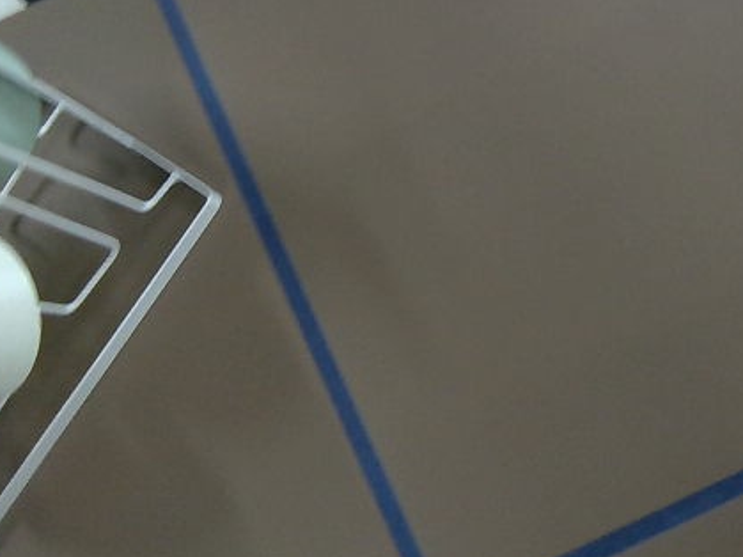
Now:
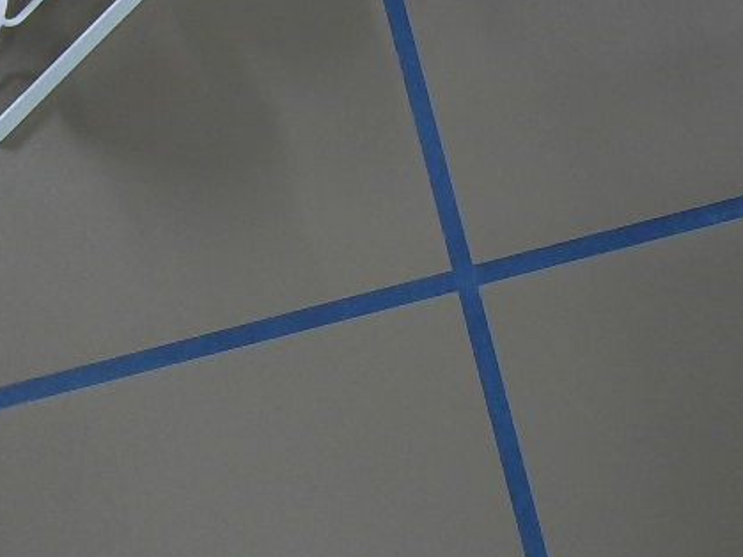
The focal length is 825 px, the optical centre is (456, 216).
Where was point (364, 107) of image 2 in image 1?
[312, 465]
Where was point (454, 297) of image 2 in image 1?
out of view
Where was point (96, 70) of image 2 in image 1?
[54, 473]
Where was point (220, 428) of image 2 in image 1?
out of view
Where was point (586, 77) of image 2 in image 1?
[520, 395]
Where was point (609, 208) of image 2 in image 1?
[568, 527]
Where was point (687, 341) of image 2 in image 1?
out of view
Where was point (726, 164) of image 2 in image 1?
[676, 459]
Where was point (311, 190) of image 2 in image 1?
out of view
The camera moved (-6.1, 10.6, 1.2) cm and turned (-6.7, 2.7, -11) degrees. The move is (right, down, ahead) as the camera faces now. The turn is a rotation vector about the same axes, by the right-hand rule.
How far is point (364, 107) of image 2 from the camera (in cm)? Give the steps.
In image 1: (312, 465)
Lens distortion: small
Without the rotation = (312, 465) rotated by (6.7, -2.7, 11) degrees = (241, 331)
Parallax in y = 331 - 107 = 224 px
Pixels from centre = 331 - 216 = 115 px
Depth = (focal length * move down - pixels from centre * move ahead) / parallax = (825 * 10.6 - 115 * 1.2) / 224 = (8745 - 138) / 224 = 8607 / 224 = 38.4 cm
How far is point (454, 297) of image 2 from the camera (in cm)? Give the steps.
In image 1: out of view, so can't triangulate
Depth ≈ 37.8 cm
